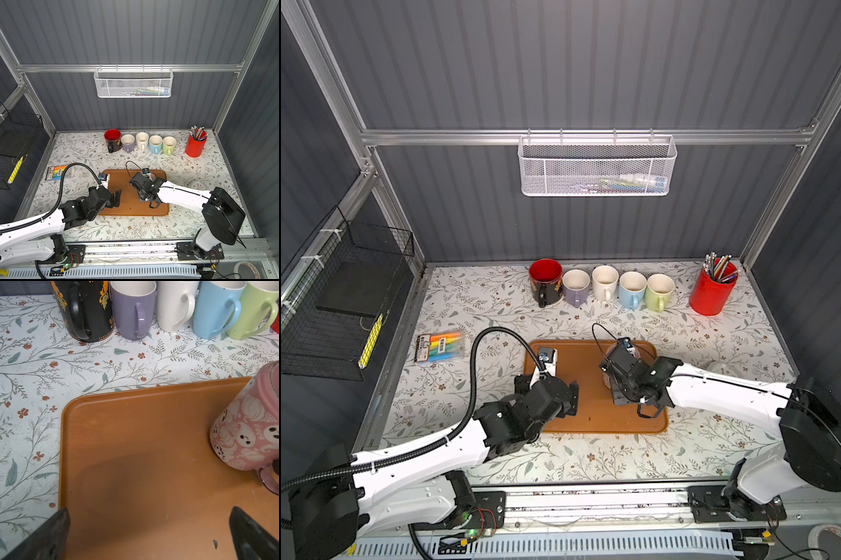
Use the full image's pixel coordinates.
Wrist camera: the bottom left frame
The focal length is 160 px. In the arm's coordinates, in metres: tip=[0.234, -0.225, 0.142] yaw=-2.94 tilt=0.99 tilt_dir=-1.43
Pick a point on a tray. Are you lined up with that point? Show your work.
Tray: pixel (118, 479)
Going straight down, the gripper lands at: (139, 521)
Error right in the image ≈ -0.030 m
Error up in the image ≈ 0.047 m
Image right, in the arm's axes = (cos(yaw), sin(yaw)) = (cos(-2.94), sin(-2.94)) = (-0.980, -0.200)
Image up, in the arm's axes = (-sin(yaw), cos(yaw)) = (0.200, -0.980)
Move = error right × image right + error up × image up = -0.030 × (-0.980, -0.200) + 0.047 × (0.200, -0.980) = (0.039, -0.040) m
New position = tip + move = (0.234, -0.225) + (0.039, -0.040) = (0.273, -0.265) m
Length of the move = √(0.039² + (-0.040)²) = 0.056 m
Lined up (within 0.02 m)? 0.056 ≥ 0.02, so no
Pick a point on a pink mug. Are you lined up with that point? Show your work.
Pink mug: pixel (267, 430)
Going straight down, the gripper lands at: (139, 521)
Error right in the image ≈ 0.120 m
Error up in the image ≈ 0.070 m
Image right, in the arm's axes = (cos(yaw), sin(yaw)) = (cos(-2.94), sin(-2.94)) = (-0.980, -0.200)
Image up, in the arm's axes = (-sin(yaw), cos(yaw)) = (0.200, -0.980)
Move = error right × image right + error up × image up = 0.120 × (-0.980, -0.200) + 0.070 × (0.200, -0.980) = (-0.104, -0.093) m
New position = tip + move = (0.234, -0.225) + (-0.104, -0.093) = (0.130, -0.318) m
Length of the move = √((-0.104)² + (-0.093)²) = 0.140 m
Lined up (within 0.02 m)? 0.140 ≥ 0.02, so no
